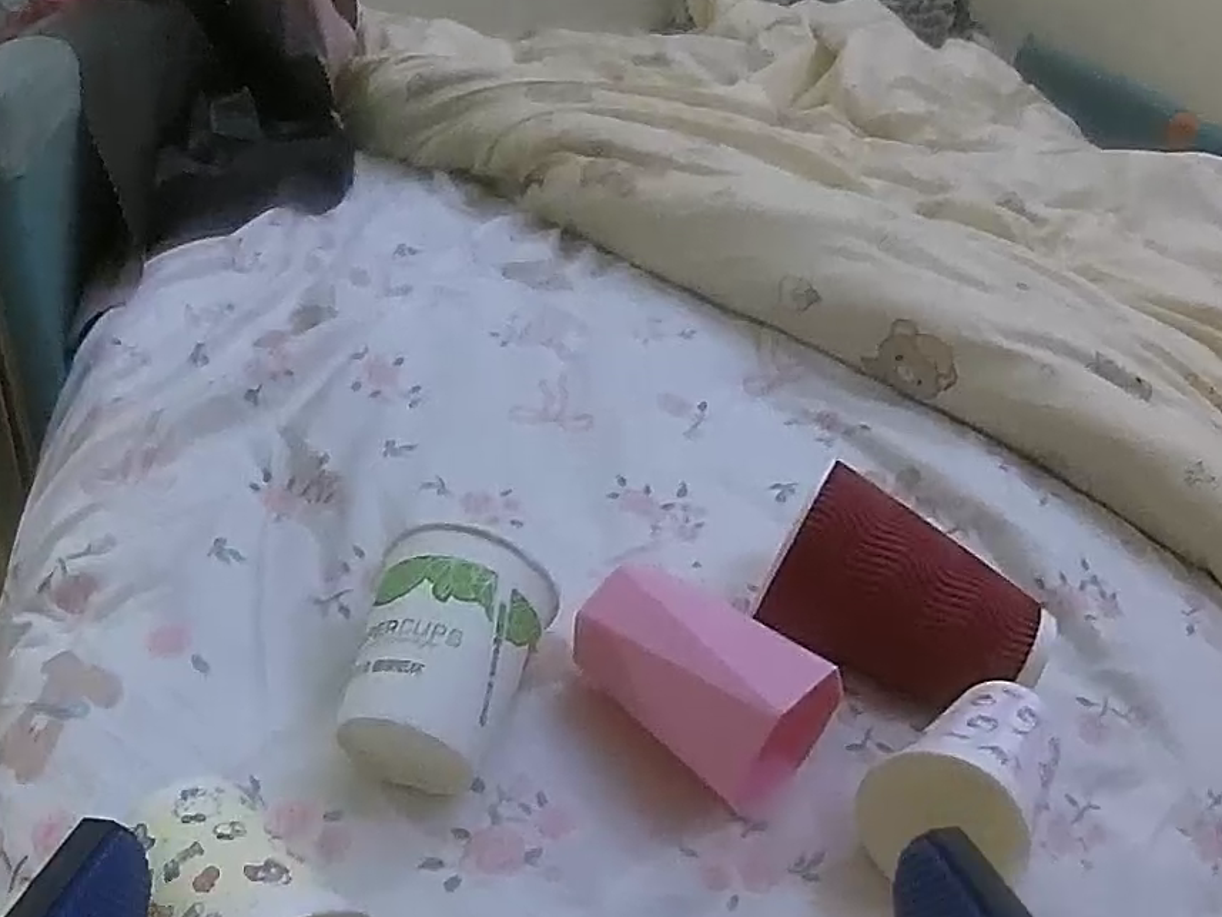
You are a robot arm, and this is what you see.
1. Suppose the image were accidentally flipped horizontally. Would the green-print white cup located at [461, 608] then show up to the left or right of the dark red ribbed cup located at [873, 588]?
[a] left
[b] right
b
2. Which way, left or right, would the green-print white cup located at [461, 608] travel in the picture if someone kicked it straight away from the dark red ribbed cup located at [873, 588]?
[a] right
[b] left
b
